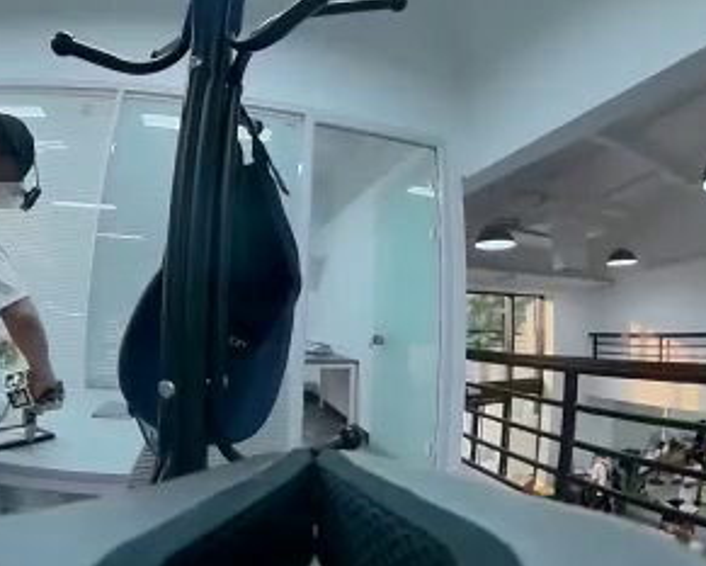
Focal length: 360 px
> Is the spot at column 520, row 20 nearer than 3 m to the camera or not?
yes
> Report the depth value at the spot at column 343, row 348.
approximately 2.95 m
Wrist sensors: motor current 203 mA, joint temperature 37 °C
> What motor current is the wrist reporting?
203 mA
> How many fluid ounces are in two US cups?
16 fluid ounces
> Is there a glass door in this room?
Yes, there is.
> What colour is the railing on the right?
The railing is black.
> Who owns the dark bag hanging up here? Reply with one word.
Unknown
